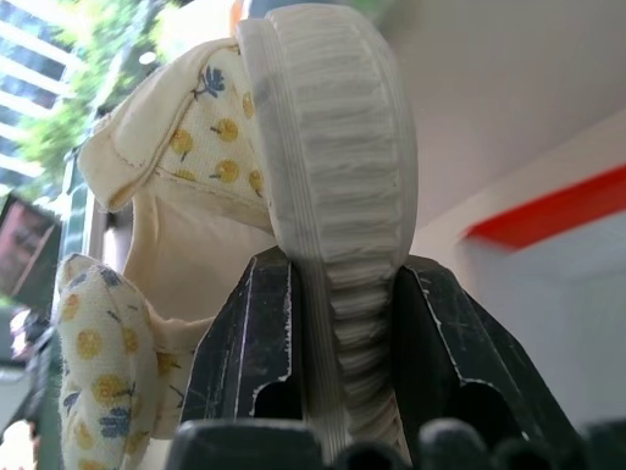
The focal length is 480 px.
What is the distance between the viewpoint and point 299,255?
0.268ft

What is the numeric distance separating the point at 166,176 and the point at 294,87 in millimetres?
49

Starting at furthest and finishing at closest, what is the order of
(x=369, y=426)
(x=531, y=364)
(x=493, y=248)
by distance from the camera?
(x=493, y=248), (x=369, y=426), (x=531, y=364)

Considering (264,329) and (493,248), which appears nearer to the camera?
(264,329)

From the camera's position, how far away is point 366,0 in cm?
35.1

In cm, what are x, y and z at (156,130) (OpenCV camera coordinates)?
(-3.7, -2.5, 11.4)

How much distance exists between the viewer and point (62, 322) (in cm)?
10.0

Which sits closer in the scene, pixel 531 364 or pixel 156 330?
pixel 531 364

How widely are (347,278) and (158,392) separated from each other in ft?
0.17

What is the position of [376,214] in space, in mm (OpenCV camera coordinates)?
(11, -3, 81)

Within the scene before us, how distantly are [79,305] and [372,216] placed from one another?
0.213ft

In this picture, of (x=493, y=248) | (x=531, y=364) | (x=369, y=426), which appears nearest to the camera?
(x=531, y=364)

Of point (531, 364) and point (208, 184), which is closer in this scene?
point (531, 364)

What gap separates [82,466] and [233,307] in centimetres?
6.0

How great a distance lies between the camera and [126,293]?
0.10 metres

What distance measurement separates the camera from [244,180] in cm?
10.7

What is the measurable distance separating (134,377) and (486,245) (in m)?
0.15

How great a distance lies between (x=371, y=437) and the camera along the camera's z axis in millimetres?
88

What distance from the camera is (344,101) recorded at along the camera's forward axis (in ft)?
0.26

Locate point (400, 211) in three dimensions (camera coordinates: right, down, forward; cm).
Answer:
(1.5, -0.4, 8.1)

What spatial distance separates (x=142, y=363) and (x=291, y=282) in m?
0.04

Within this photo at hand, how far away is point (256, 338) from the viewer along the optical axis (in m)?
0.07

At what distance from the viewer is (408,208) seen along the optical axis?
8.2 centimetres
